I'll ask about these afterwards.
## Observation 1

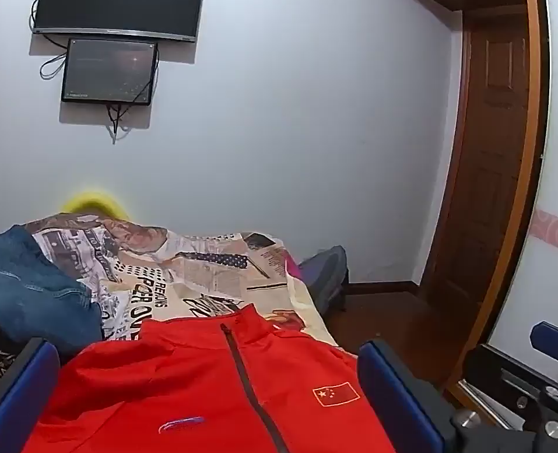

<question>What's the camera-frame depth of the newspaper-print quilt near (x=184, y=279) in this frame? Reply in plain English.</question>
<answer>Depth: 0.84 m.</answer>
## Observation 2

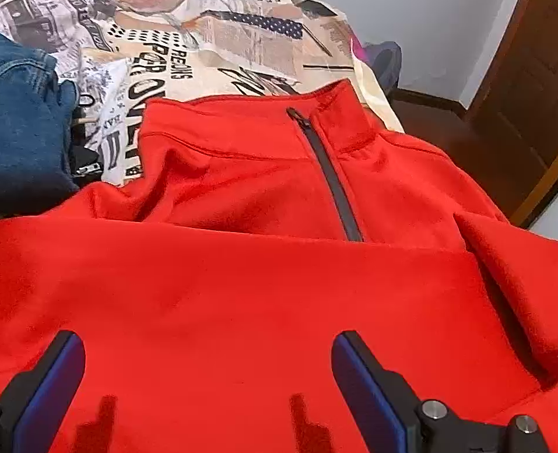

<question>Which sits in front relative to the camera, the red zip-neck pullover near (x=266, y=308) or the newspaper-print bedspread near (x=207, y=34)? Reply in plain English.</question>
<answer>The red zip-neck pullover, it seems.</answer>
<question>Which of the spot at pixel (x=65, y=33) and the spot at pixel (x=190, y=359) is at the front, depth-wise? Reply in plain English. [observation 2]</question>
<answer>The spot at pixel (x=190, y=359) is closest.</answer>
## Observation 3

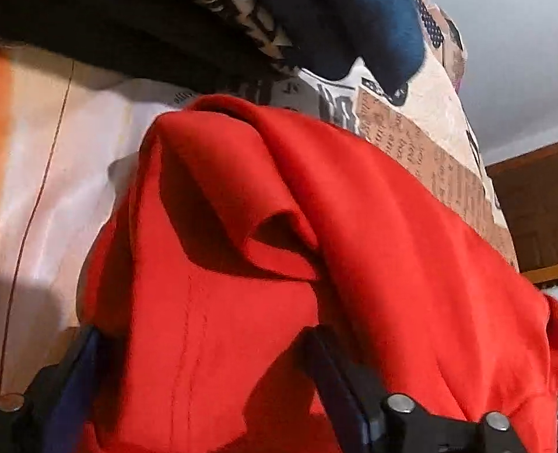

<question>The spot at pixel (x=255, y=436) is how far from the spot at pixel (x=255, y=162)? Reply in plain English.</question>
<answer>It comes to 0.08 m.</answer>
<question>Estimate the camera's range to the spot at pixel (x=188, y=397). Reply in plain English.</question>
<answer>I'd say 0.09 m.</answer>
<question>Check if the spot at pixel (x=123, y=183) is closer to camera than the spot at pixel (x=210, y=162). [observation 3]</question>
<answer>No.</answer>
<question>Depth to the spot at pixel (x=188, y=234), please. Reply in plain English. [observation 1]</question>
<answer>1.72 m from the camera.</answer>
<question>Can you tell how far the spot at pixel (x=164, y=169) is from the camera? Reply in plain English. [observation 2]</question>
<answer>Close to 0.23 m.</answer>
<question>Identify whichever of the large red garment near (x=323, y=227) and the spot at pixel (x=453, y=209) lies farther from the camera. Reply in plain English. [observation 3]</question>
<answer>The spot at pixel (x=453, y=209) lies farther out.</answer>
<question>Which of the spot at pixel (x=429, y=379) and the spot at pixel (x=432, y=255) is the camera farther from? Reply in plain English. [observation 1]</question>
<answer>The spot at pixel (x=432, y=255) is more distant.</answer>
